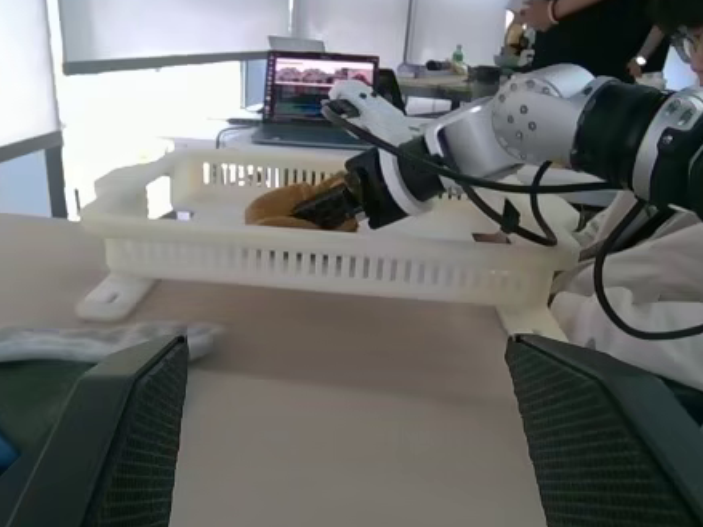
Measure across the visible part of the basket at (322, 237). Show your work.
Physical size ≈ 32.5 cm
Edges: (89, 230), (576, 246)
Apparent size = sqrt((576 - 89)^2 + (246 - 230)^2) = 487 px
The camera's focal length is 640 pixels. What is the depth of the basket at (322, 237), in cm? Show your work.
Depth = focal length * physical size / apparent size = 640 * 32.5 / 487 = 42.7 cm
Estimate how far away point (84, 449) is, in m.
0.07
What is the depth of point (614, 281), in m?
0.81
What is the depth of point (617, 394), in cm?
7.4
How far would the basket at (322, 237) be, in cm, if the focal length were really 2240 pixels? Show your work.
Depth = focal length * physical size / apparent size = 2240 * 32.5 / 487 = 149.5 cm
